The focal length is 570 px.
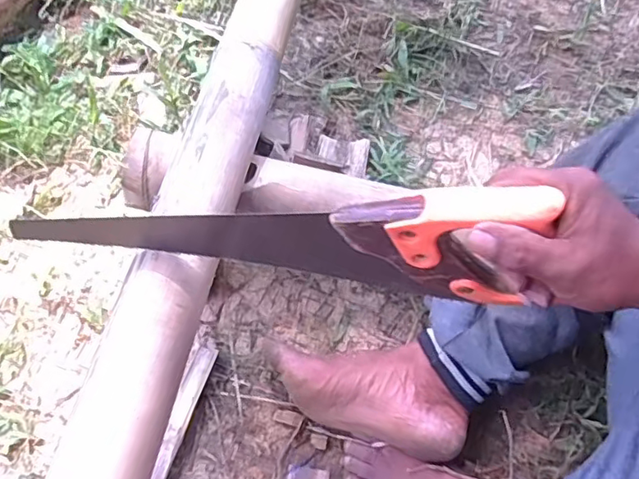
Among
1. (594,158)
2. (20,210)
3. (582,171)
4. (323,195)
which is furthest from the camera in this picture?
(20,210)

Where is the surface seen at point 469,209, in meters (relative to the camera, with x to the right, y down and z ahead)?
(0.091, -0.018, 0.345)

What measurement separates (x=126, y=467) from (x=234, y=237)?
0.18 m

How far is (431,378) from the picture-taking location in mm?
559

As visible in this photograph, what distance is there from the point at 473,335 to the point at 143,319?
0.985ft

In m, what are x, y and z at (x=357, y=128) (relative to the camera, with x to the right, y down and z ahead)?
(0.053, -0.155, 0.793)

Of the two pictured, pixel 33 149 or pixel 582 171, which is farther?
pixel 33 149

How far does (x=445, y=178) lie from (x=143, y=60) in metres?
0.47

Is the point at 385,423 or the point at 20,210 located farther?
the point at 20,210

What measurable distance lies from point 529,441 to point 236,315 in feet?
1.16

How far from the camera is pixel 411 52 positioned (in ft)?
2.71

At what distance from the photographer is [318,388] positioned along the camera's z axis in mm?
562

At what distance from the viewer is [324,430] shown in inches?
24.09

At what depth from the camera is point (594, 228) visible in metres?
0.32

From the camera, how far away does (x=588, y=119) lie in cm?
80.1

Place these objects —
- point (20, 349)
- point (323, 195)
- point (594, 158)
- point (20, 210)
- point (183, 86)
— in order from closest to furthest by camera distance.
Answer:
point (594, 158) → point (323, 195) → point (20, 349) → point (20, 210) → point (183, 86)

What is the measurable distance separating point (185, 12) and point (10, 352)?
547 mm

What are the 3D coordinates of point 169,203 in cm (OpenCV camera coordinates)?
(-13.4, -3.2, 50.4)

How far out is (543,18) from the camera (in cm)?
89.2

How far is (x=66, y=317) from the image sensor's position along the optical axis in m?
0.67

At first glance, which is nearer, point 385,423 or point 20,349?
point 385,423

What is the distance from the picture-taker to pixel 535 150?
0.79 m

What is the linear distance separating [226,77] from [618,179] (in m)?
0.38
